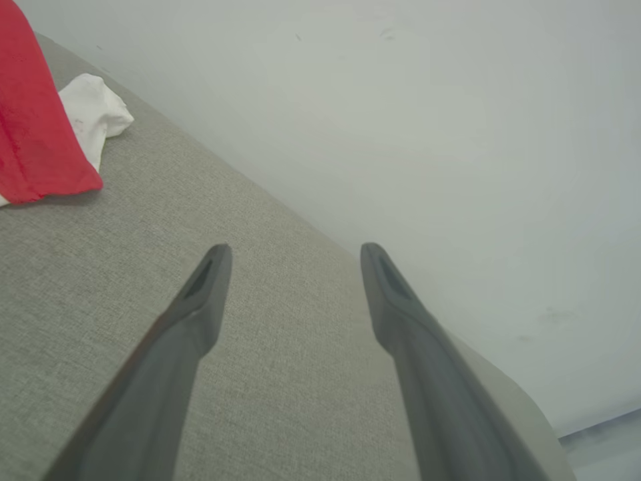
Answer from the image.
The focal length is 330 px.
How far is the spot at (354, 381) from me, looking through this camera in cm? 31.2 cm
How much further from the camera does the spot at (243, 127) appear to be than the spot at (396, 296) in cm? 52.1 cm
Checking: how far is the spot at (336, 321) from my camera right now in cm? 35.3 cm
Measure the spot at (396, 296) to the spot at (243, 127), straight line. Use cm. 59.3 cm
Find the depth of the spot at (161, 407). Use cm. 6.2 cm
